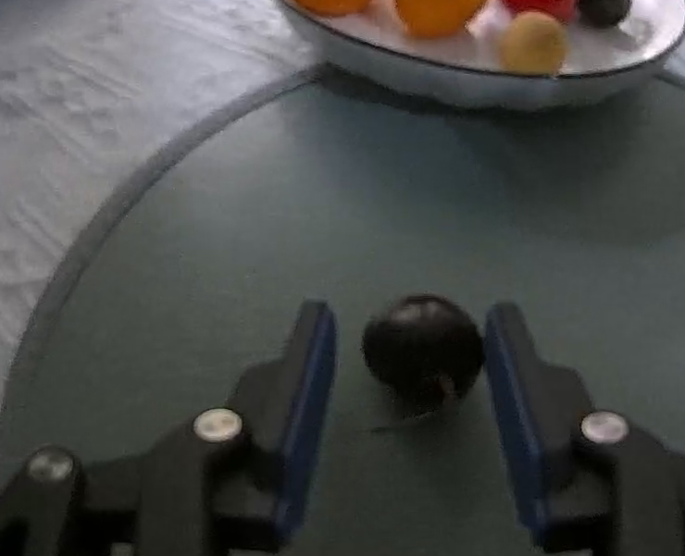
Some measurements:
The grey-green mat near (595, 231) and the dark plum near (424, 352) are 0.08 m apart.
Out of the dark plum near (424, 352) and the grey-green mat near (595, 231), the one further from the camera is the grey-green mat.
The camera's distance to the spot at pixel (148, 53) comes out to 0.21 m.
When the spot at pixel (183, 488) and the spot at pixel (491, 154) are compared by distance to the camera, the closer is the spot at pixel (183, 488).
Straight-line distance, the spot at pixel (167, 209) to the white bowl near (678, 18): 0.20 m.
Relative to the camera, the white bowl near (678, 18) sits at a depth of 0.17 m.
